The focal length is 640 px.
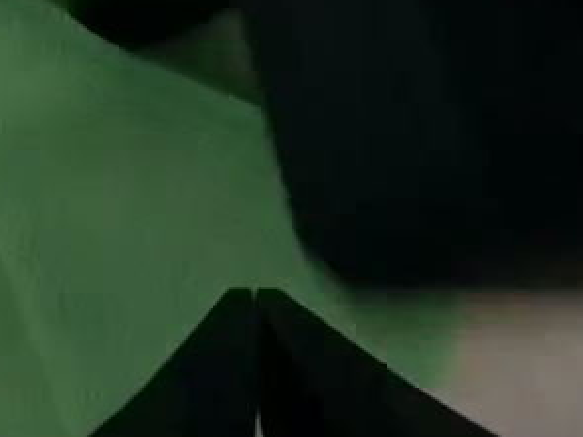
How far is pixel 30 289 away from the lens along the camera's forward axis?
14.5 cm

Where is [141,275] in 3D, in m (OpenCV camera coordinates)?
(-0.037, 0.014, 0.153)

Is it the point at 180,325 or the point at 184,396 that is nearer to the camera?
the point at 184,396

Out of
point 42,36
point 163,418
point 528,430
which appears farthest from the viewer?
point 528,430

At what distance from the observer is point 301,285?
0.16 meters

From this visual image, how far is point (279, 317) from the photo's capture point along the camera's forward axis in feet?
0.30

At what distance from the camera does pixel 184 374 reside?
7.2cm

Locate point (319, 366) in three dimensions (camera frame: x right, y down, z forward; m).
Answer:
(0.003, 0.017, 0.076)

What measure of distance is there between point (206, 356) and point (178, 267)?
8.0 cm

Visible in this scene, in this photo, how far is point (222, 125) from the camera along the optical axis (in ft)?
0.51

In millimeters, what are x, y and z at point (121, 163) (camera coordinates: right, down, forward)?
(-42, -13, 152)

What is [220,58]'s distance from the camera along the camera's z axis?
15.6 centimetres

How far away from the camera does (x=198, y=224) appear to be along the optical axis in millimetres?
156

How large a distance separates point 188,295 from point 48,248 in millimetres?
36

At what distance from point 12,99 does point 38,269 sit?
0.135 feet

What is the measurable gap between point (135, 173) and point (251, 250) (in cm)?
3.4

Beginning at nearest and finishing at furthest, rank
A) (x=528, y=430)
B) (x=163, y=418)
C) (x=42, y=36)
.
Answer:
(x=163, y=418) < (x=42, y=36) < (x=528, y=430)

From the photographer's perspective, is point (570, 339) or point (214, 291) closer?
point (214, 291)

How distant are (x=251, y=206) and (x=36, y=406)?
71mm

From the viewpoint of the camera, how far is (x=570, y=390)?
0.19m

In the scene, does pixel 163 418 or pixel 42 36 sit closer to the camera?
pixel 163 418

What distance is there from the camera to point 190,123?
0.508ft

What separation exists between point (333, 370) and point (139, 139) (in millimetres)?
95
